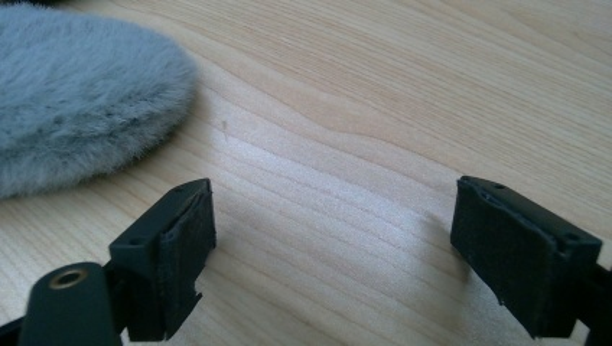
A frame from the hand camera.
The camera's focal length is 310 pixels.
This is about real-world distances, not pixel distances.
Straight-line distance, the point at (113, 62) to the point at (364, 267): 10.7 cm.
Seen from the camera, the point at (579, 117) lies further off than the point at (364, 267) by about 2.9 cm.
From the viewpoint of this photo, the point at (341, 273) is 9.9 cm away.
